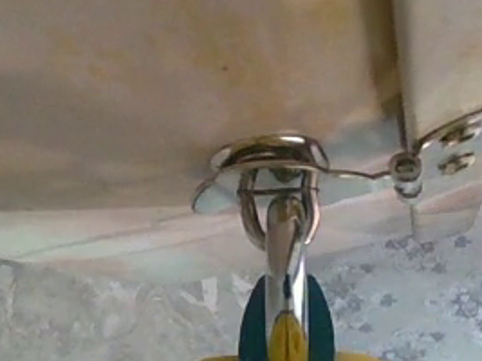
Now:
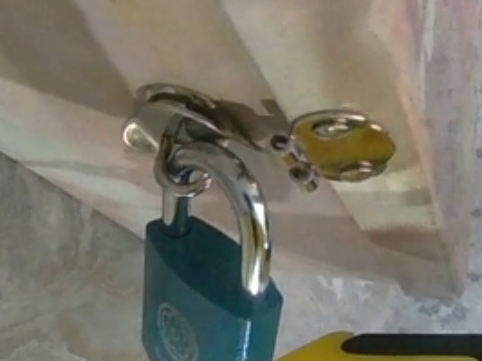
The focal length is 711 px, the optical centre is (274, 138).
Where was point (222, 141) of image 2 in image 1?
moved
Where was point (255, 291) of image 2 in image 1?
moved
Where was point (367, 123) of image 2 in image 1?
moved
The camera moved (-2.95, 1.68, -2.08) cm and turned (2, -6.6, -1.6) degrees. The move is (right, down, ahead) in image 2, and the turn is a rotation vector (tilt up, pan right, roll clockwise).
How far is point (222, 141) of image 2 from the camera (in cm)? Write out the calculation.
Same point in image 1: it moved, so can't triangulate
Depth by eye ≈ 10.0 cm
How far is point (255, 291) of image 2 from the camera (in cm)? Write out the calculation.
Same point in image 1: it moved, so can't triangulate
Depth by eye ≈ 10.0 cm
